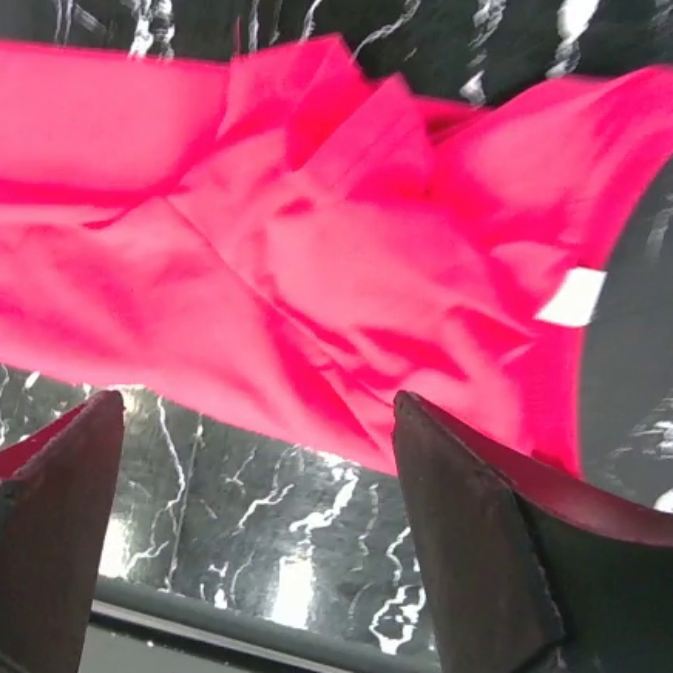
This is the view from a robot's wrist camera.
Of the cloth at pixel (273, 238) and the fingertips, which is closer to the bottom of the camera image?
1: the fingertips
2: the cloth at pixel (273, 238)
1
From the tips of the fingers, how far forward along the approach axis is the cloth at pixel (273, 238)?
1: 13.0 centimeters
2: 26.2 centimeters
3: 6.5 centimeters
1
